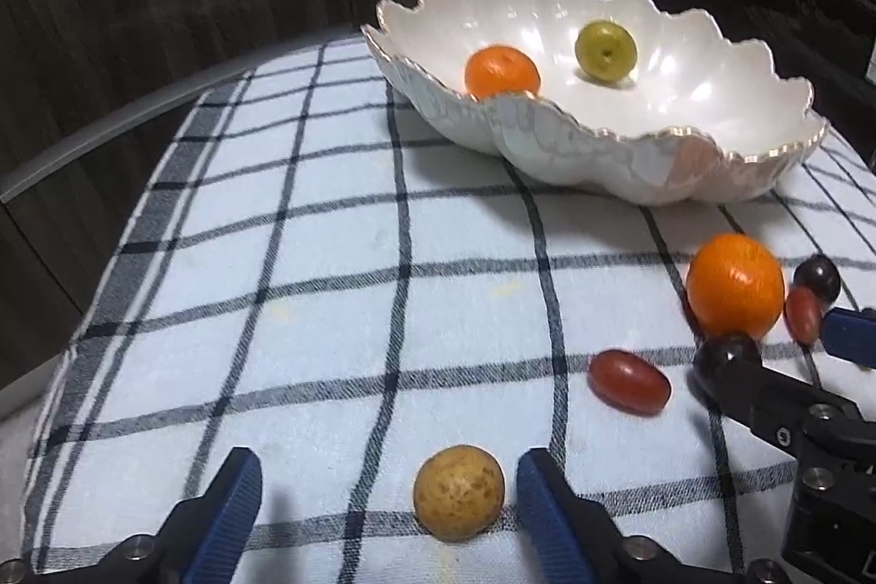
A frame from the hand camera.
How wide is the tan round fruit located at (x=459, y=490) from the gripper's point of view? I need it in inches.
1.0
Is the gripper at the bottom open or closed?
The gripper is open.
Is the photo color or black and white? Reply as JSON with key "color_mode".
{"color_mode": "color"}
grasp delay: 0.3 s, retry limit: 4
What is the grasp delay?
0.3 s
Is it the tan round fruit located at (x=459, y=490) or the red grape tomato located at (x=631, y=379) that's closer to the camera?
tan round fruit
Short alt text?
Robot gripper over a checked tablecloth with fruit
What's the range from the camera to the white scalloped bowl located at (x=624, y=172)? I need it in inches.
6.5
